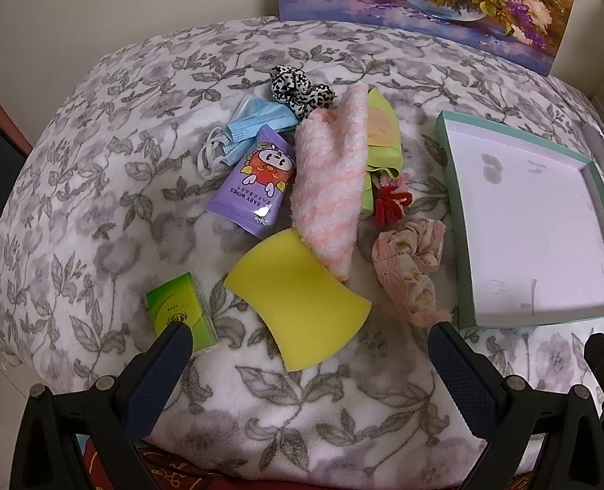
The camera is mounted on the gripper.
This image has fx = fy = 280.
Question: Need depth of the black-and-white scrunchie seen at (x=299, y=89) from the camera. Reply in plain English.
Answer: Somewhere near 0.257 meters.

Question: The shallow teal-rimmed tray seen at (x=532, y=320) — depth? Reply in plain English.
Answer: That's 0.199 meters.

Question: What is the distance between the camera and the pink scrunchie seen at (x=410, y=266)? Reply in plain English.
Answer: It's roughly 0.193 meters from the lens.

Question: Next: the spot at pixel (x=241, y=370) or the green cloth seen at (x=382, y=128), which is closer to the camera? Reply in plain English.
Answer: The spot at pixel (x=241, y=370) is closer to the camera.

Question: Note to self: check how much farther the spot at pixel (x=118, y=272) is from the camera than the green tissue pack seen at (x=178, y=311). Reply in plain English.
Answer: Around 0.041 meters, I think.

